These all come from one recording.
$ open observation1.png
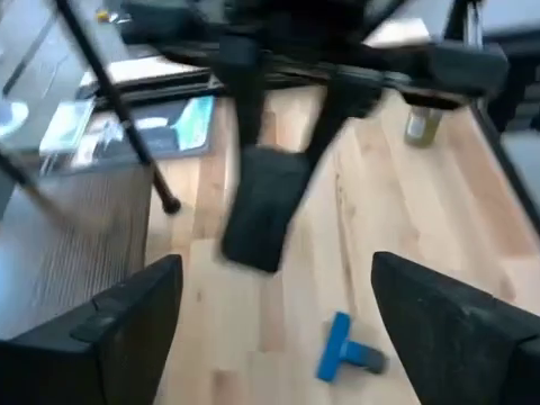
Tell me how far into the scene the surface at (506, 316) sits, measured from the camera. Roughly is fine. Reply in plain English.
It's 7 cm away.
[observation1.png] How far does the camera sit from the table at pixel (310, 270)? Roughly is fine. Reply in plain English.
Somewhere near 49 cm.
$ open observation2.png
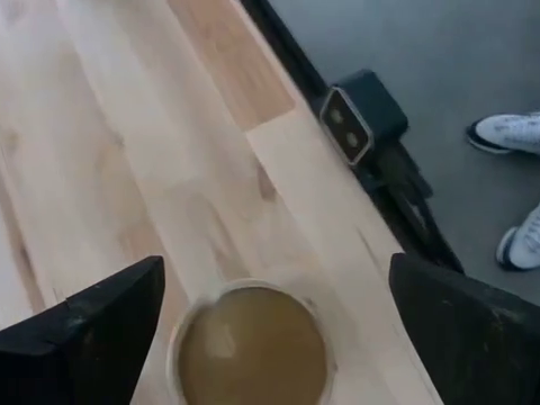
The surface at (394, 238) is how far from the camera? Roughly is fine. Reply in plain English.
It's about 25 cm away.
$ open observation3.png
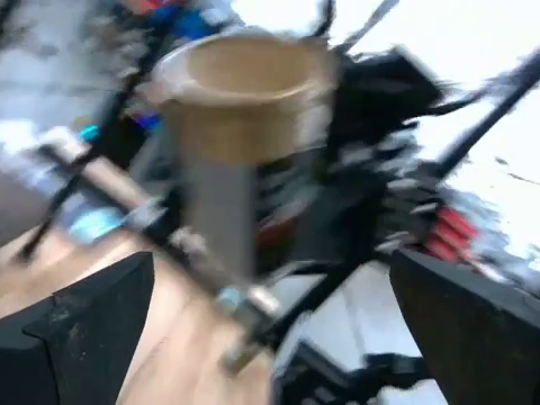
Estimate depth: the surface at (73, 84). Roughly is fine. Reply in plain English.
About 357 cm from the camera.
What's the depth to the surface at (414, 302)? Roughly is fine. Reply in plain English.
About 10 cm from the camera.
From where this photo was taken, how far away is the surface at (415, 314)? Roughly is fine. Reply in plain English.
That's 10 cm.
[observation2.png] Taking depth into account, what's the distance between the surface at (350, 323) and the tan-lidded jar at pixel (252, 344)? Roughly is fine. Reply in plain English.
Roughly 13 cm.
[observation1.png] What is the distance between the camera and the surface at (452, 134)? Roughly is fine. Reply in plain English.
60 cm or so.
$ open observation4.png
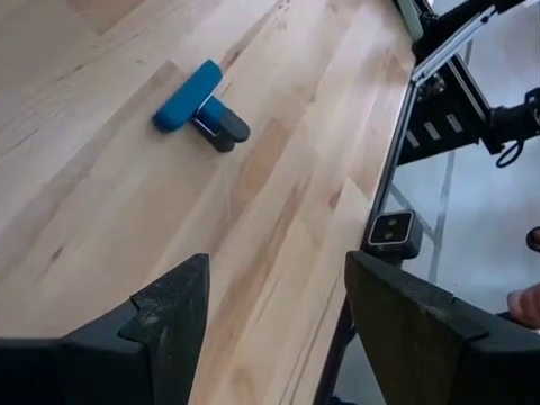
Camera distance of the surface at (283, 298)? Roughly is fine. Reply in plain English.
Approximately 32 cm.
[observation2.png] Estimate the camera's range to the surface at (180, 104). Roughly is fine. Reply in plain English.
Its depth is about 28 cm.
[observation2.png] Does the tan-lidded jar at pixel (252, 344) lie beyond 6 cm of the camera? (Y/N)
Y
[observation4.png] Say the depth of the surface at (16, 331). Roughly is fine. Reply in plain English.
19 cm.
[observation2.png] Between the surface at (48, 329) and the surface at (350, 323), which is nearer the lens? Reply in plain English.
The closer one is the surface at (48, 329).
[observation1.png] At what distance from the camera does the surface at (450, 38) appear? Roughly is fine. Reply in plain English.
65 cm.
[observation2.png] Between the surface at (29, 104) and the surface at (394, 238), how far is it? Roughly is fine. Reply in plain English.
My estimate is 30 cm.
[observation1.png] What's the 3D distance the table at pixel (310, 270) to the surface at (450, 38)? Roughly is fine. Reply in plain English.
Somewhere around 48 cm.
